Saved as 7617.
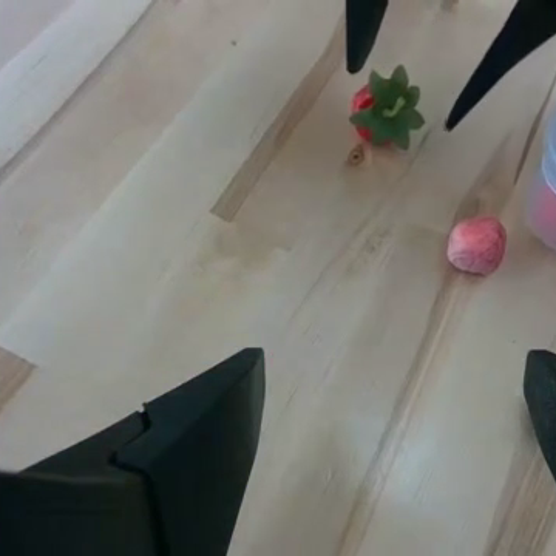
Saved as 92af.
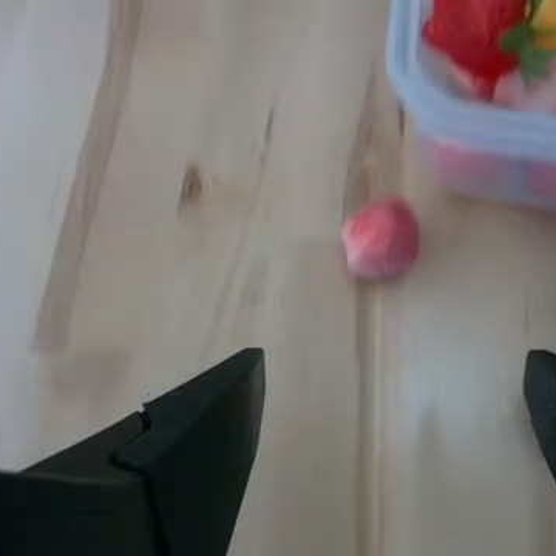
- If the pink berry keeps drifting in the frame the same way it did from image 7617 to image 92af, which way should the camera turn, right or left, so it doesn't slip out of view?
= left
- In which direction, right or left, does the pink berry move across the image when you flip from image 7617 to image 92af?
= left
